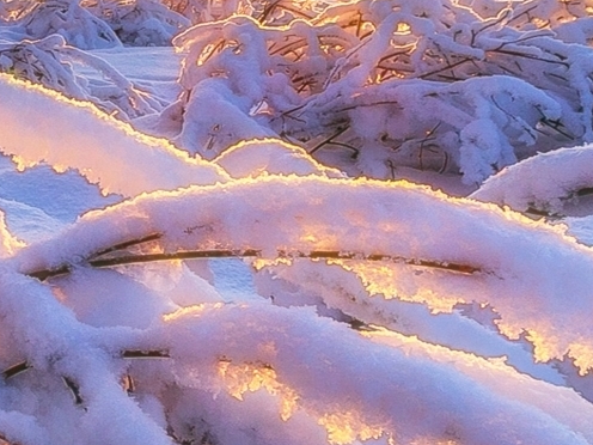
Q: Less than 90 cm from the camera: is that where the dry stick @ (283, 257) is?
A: nope
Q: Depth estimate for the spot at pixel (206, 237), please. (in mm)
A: 1639 mm
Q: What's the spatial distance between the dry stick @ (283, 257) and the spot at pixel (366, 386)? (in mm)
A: 188 mm
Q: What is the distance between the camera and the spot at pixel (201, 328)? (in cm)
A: 160.5 cm
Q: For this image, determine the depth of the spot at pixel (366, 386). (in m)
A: 1.531 m
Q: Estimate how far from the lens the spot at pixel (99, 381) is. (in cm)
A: 158.2 cm
